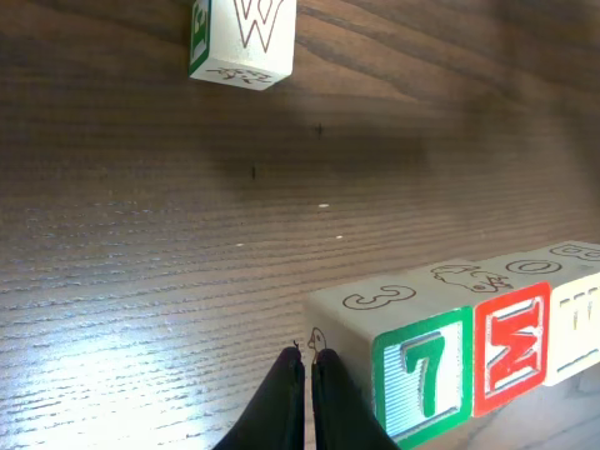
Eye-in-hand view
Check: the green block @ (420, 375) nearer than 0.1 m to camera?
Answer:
yes
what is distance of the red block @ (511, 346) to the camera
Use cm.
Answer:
9.6 cm from the camera.
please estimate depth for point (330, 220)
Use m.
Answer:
Looks like 0.197 m.
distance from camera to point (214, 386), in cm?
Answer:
Close to 17.6 cm.
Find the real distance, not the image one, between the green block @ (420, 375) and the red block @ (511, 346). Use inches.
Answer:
About 1.1 in apart.
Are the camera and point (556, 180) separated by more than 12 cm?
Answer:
yes
